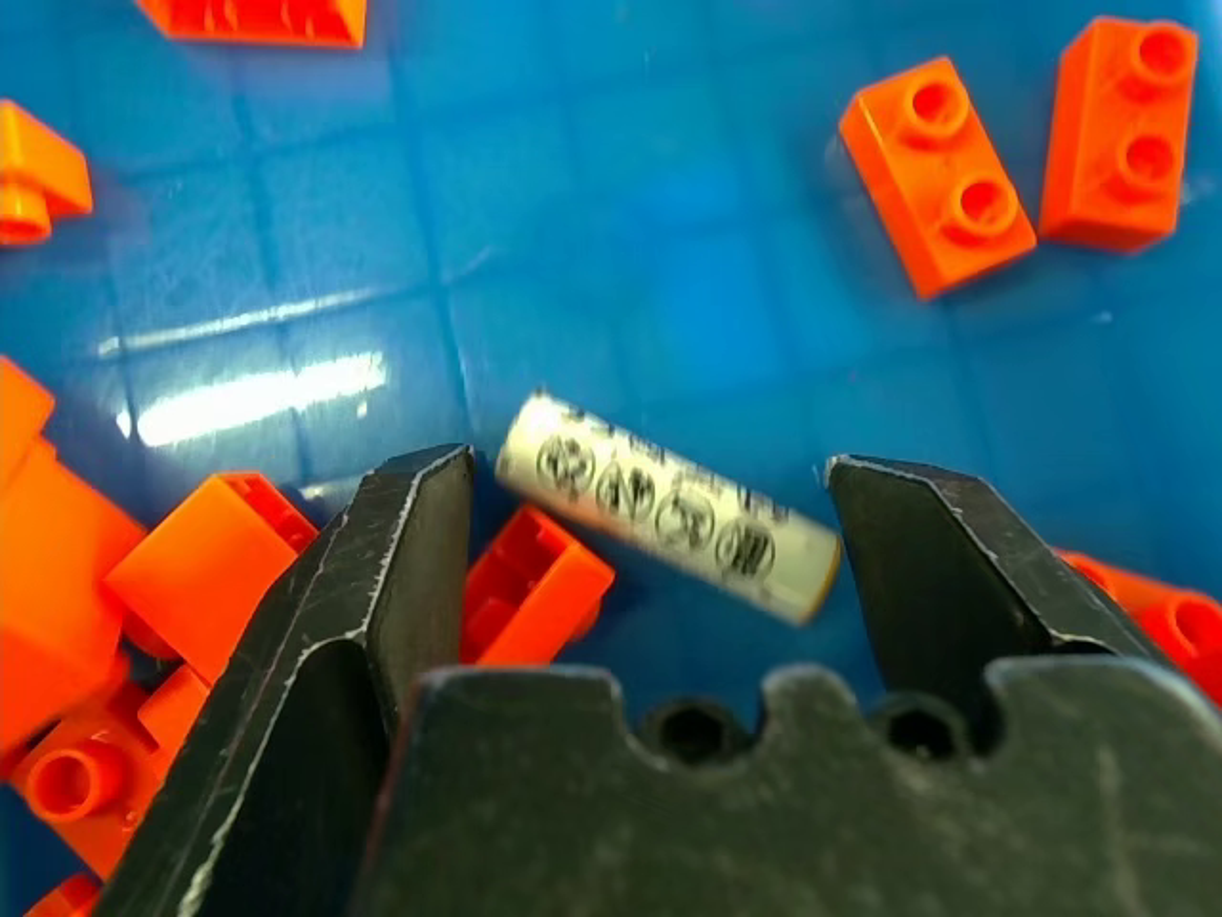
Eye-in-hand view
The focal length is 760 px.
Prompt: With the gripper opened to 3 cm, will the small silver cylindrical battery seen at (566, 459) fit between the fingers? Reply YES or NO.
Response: YES

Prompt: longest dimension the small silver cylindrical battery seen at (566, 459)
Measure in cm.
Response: 4.7 cm

